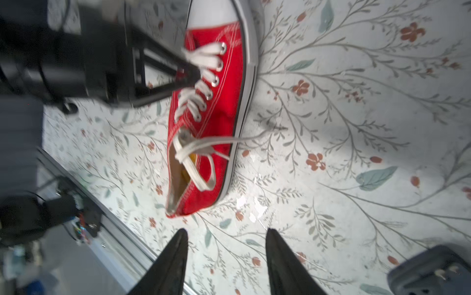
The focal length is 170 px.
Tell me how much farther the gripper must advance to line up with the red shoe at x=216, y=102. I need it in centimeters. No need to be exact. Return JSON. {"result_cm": 12}
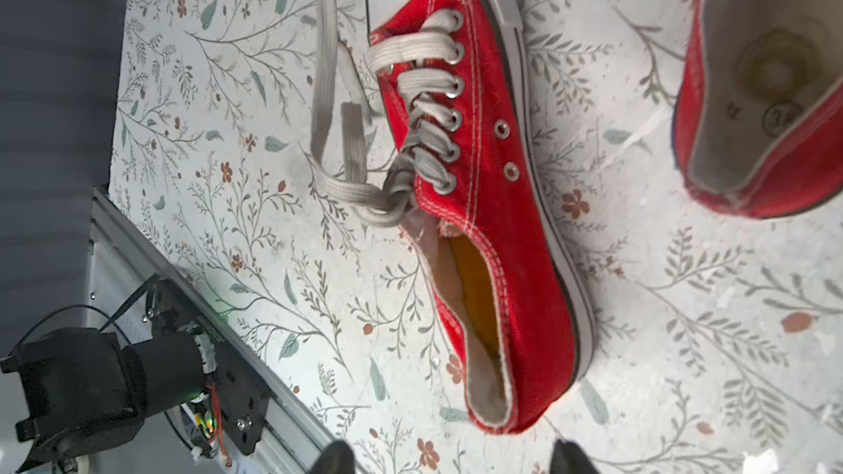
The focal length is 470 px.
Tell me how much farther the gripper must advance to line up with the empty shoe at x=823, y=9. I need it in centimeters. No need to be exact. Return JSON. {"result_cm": 12}
